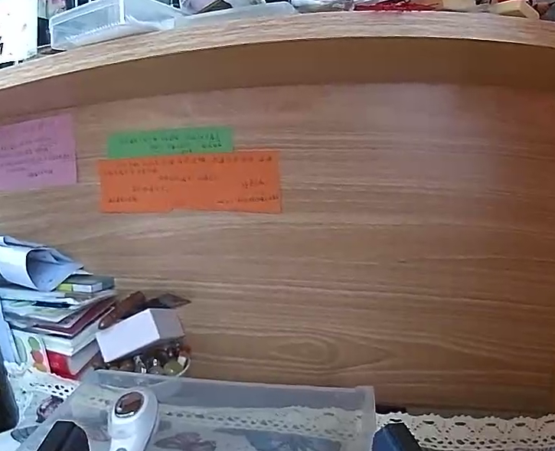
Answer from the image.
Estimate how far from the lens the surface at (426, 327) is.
47.2 centimeters.
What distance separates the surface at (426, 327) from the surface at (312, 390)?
16.2 centimeters.
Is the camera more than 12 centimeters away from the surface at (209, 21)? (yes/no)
Yes.
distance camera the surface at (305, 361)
50.4 centimeters.
